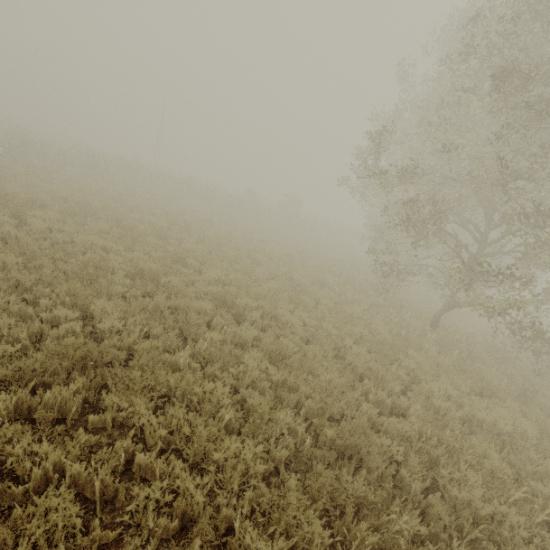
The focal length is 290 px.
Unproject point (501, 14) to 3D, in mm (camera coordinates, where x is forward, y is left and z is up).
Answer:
(6993, -5554, 6381)

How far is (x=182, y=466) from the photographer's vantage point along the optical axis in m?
3.69

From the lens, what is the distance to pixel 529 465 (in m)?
5.57

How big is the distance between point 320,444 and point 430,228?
7.51 meters

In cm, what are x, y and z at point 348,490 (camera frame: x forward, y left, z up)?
(421, -105, -310)

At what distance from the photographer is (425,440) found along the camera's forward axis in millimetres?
4848

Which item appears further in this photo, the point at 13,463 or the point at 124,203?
the point at 124,203

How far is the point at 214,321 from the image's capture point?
6972 mm

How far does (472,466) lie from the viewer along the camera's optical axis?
493cm

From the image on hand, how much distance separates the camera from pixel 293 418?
5277mm

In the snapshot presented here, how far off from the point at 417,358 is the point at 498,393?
7.18 ft

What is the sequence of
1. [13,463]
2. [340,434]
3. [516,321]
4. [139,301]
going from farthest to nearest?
[516,321], [139,301], [340,434], [13,463]

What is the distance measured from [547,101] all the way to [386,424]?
7.82m

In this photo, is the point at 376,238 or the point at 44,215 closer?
the point at 44,215

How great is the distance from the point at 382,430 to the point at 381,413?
85 centimetres

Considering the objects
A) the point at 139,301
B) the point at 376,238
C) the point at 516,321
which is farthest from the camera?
the point at 376,238

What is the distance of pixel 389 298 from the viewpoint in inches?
555

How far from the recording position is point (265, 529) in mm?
3427

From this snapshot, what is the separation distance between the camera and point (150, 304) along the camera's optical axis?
620 centimetres

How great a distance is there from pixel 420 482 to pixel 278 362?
3159mm

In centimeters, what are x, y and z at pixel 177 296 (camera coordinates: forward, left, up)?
(730, 246, -54)

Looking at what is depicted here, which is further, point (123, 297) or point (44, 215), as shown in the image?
point (44, 215)
